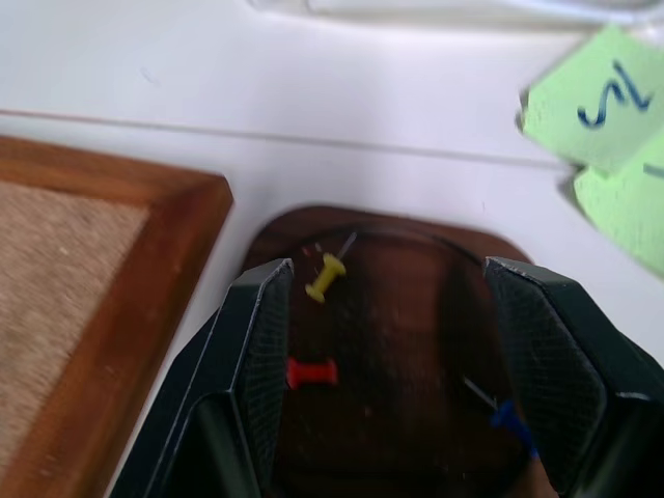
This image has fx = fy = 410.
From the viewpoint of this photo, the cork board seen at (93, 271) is 5 inches away.
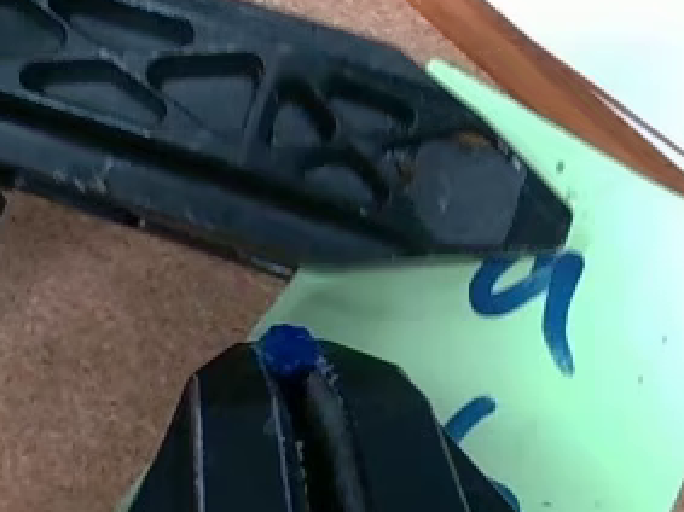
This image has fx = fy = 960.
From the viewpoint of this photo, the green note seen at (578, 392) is 5 inches away.
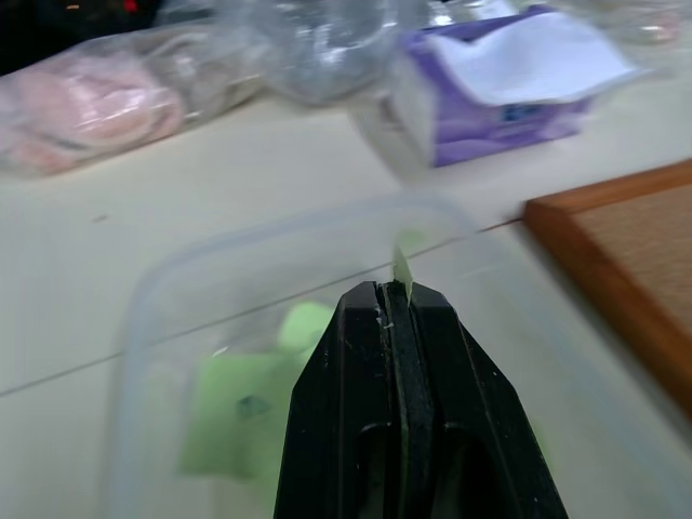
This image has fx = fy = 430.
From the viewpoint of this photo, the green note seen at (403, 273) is 4 inches away.
